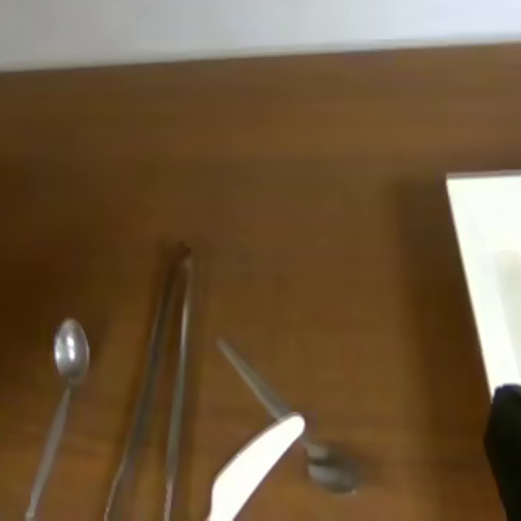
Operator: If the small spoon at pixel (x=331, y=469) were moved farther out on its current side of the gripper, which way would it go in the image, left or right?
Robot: Right
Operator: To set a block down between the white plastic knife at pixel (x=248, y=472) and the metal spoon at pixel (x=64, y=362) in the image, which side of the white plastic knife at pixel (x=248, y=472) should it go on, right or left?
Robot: Left
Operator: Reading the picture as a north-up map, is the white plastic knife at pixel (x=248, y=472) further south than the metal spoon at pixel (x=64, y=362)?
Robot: Yes
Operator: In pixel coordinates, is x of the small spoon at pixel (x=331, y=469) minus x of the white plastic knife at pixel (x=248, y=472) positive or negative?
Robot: Positive
